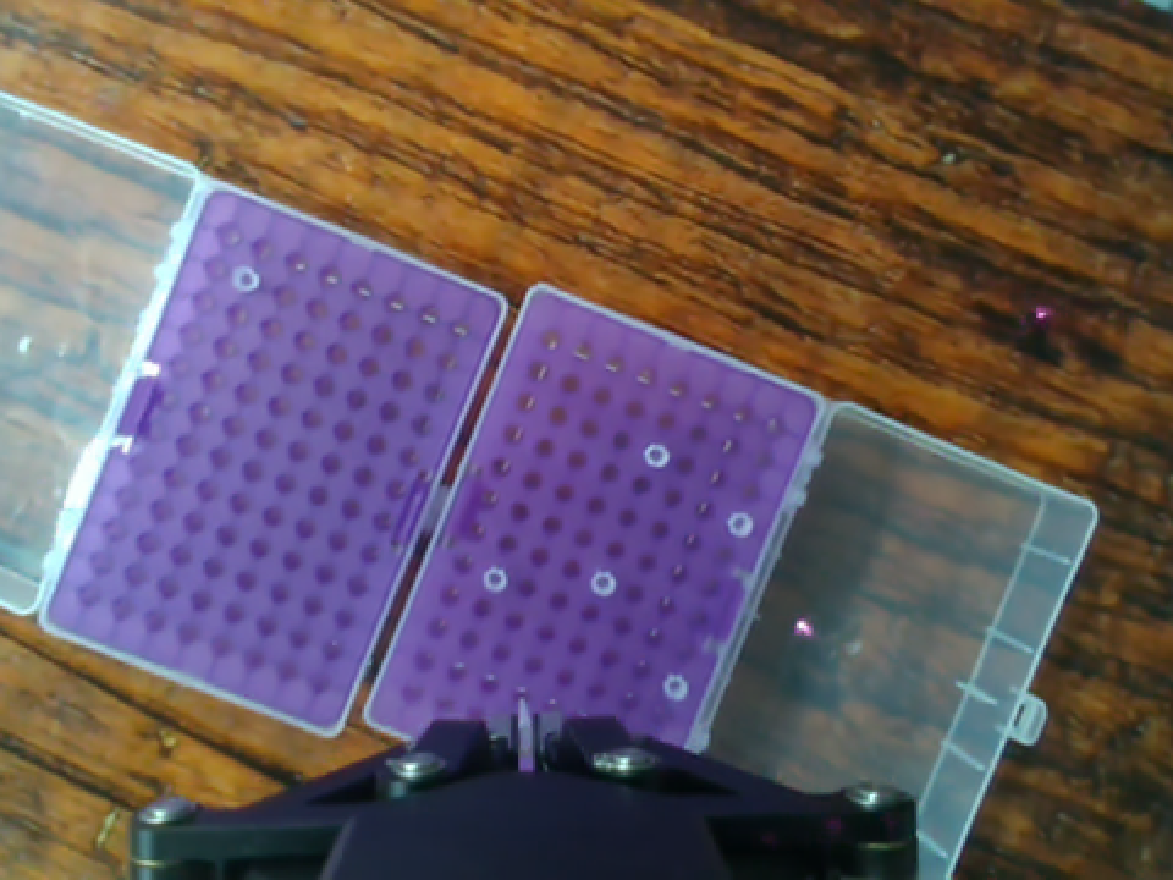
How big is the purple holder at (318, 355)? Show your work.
Actual size ~ 11.9 cm
Edge pixels: (188, 682), (361, 240)
Size in pixels = sqrt((361 - 188)**2 + (682 - 240)**2) = 475 px
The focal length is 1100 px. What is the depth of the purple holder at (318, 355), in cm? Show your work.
Distance = focal length * actual size / size in pixels = 1100 * 11.9 / 475 = 27.6 cm
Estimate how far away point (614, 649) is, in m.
0.28
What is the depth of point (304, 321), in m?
0.28
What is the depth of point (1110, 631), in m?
0.33
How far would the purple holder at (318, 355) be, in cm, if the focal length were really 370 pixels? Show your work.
Distance = focal length * actual size / size in pixels = 370 * 11.9 / 475 = 9.3 cm
